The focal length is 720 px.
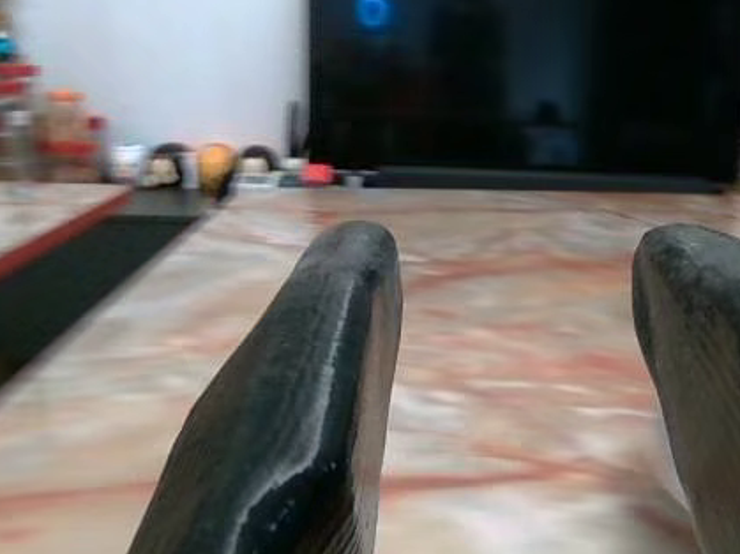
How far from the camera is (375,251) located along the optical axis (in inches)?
3.33

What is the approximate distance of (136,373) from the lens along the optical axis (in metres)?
0.40

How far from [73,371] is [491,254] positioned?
379mm

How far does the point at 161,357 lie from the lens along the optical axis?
1.384ft

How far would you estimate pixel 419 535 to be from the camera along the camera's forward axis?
0.875ft

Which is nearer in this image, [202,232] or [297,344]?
[297,344]

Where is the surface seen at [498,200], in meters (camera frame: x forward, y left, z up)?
(0.894, -0.164, 0.098)

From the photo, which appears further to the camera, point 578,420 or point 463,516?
point 578,420

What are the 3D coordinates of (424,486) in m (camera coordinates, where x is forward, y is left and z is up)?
(0.300, -0.023, -0.089)

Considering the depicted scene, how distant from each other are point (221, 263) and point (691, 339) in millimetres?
547

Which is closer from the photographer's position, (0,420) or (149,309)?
(0,420)

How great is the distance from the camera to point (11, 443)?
33.0 cm

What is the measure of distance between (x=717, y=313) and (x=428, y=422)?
0.948 feet

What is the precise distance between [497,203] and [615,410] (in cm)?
53.5

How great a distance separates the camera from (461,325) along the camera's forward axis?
0.47 m

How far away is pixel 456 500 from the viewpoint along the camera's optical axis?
290mm

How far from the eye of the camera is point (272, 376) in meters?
0.06
